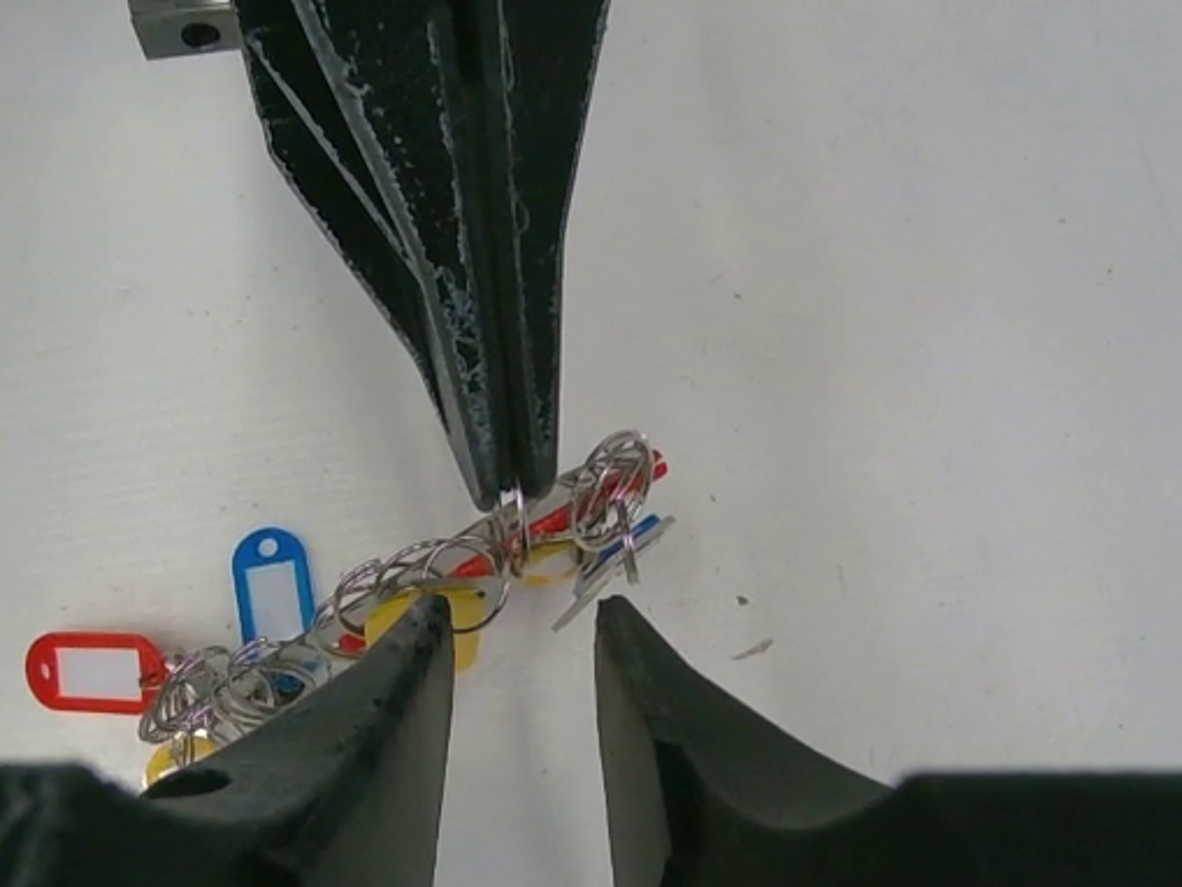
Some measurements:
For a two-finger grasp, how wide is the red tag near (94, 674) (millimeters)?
about 23 millimetres
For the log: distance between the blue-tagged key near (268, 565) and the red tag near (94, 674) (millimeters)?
about 57 millimetres
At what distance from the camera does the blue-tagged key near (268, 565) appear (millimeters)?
about 276 millimetres
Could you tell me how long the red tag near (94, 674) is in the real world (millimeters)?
about 40 millimetres
